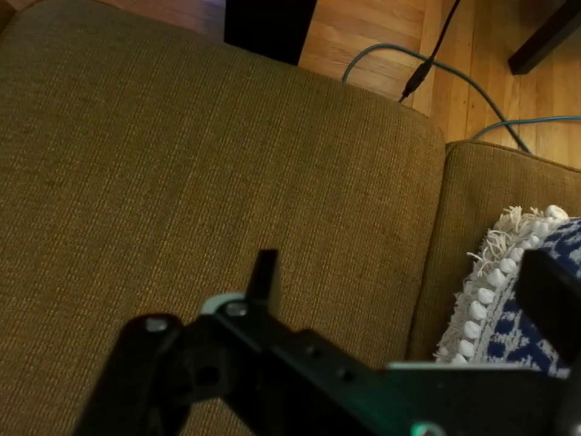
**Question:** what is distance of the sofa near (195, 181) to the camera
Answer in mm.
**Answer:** Roughly 481 millimeters.

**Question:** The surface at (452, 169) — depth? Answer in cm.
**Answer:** The surface at (452, 169) sits about 55.8 centimeters away.

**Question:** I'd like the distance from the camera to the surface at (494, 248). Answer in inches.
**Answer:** The camera is 18.3 inches from the surface at (494, 248).

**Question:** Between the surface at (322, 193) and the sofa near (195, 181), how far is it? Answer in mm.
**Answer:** Roughly 140 millimeters.

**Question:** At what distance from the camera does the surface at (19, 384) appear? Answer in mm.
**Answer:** The surface at (19, 384) sits about 409 millimeters away.

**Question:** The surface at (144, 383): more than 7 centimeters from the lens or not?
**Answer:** yes

